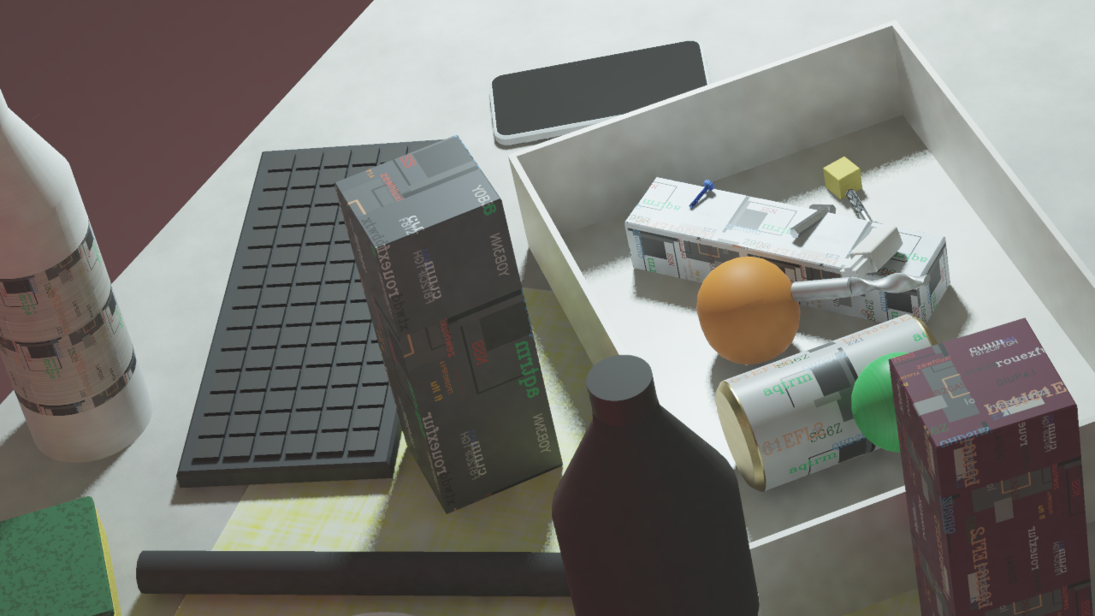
The distance from the camera to pixel [780, 474] comes out to 172 cm.
Taking depth into account, the box at [451, 322] and the hex key at [812, 219] are 27 cm apart.
Of the pair the box at [451, 322] and pixel [890, 83], the one farther out is pixel [890, 83].
The hex key at [812, 219] sits 185 cm from the camera.
The distance from the camera to pixel [532, 16] is 213 cm.
The segment joining pixel [532, 16] and pixel [707, 309] has a length of 40 cm.
The camera sees pixel [637, 269] at a depth of 191 cm.
